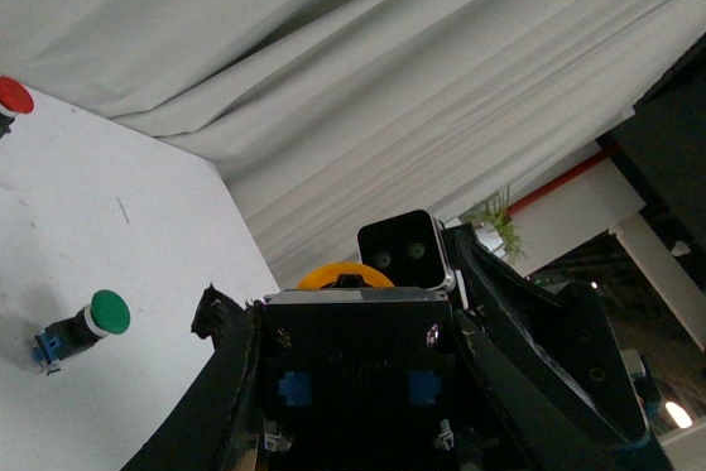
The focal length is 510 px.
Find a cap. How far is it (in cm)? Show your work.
Position in the image: (109, 310)
Edge pixels: (93, 295), (127, 329)
Size in the image = sqrt((127 - 93)^2 + (329 - 295)^2) = 48 px
Real size: about 3.8 cm
Depth = focal length * real size / size in the image = 510 * 3.8 / 48 = 40.4 cm
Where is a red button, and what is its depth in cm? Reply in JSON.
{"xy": [11, 94], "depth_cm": 43.3}
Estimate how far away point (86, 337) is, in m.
0.393
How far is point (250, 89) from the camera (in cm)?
81.0
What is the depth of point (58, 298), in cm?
45.3
